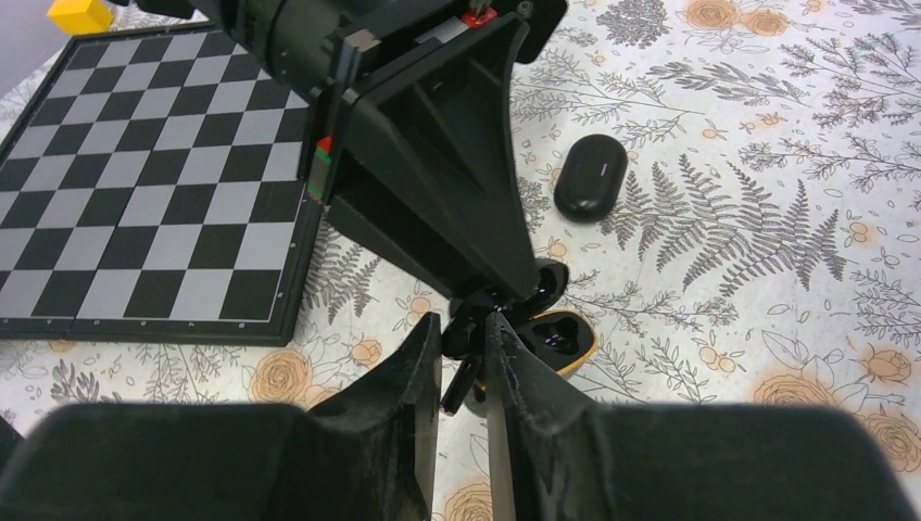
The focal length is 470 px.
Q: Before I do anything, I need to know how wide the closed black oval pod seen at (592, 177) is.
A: 0.039 m
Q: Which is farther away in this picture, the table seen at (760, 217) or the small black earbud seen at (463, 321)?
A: the table
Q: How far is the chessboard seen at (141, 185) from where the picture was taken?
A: 0.358 m
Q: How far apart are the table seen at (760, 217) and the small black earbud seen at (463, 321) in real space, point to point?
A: 0.236 m
